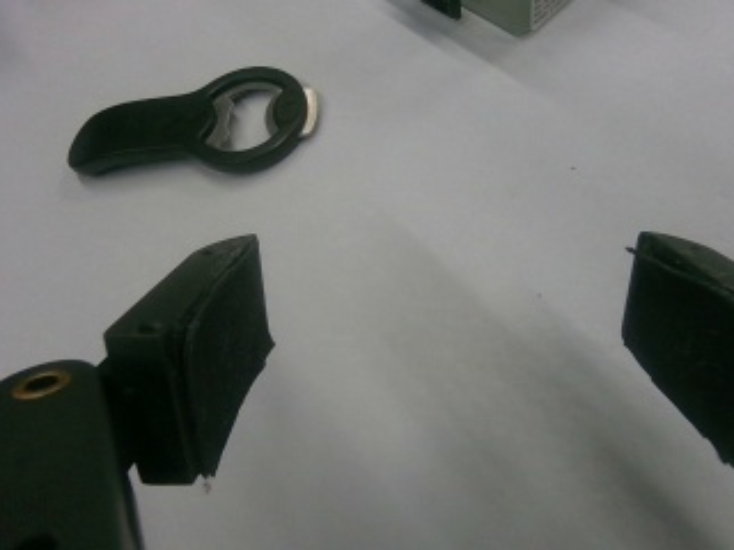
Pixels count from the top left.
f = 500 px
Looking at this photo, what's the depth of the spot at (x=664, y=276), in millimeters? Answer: Around 82 mm.
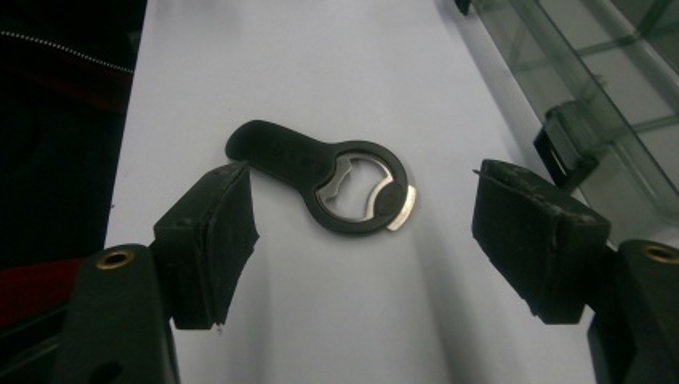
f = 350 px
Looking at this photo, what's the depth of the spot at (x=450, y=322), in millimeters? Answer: Around 127 mm.
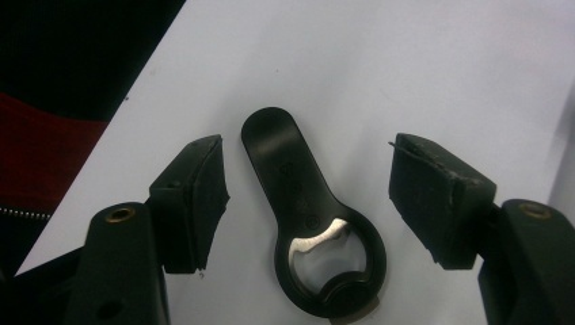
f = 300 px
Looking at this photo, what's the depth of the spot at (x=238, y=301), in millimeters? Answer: Around 128 mm.
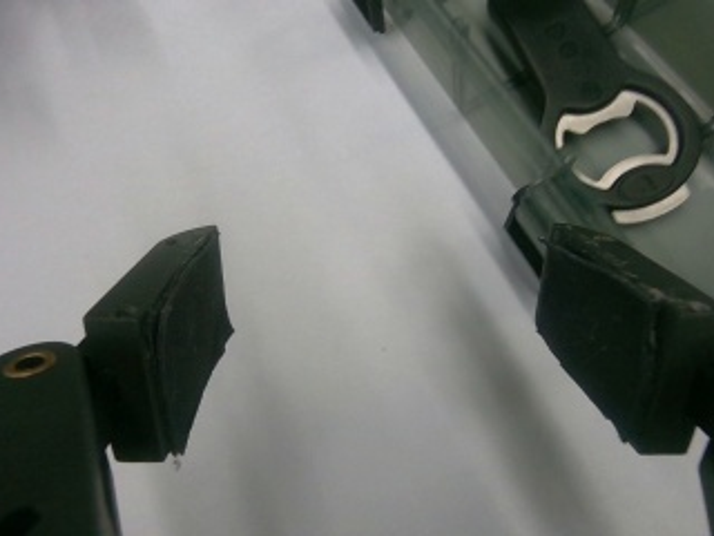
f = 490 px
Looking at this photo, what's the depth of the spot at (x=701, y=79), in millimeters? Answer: Around 157 mm.
